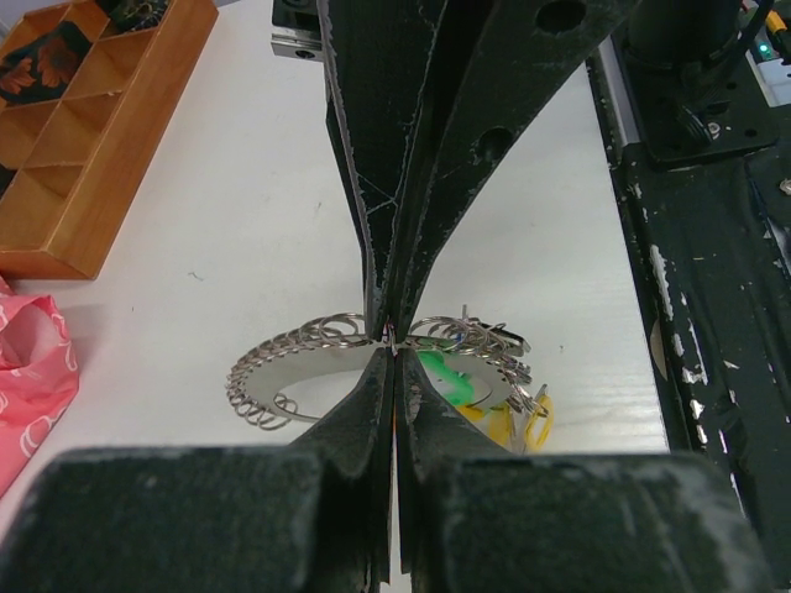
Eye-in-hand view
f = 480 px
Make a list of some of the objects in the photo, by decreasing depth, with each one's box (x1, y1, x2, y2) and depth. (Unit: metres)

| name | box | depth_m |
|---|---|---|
| wooden compartment box | [0, 0, 218, 279] | 0.472 |
| dark floral cloth | [0, 21, 90, 104] | 0.460 |
| dark floral cloth | [0, 164, 16, 199] | 0.423 |
| pink cloth | [0, 278, 79, 495] | 0.326 |
| yellow plastic object | [525, 393, 554, 452] | 0.248 |

